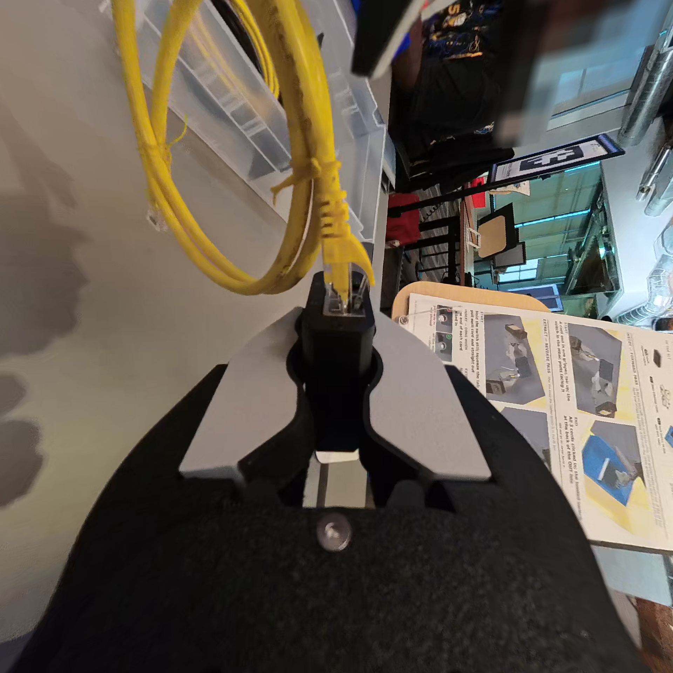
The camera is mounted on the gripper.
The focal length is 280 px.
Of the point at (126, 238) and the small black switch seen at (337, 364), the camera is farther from the point at (126, 238).
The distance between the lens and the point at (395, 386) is 8.5 centimetres.
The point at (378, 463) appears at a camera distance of 7.1 centimetres.
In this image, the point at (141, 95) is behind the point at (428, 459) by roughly 5.8 centimetres.
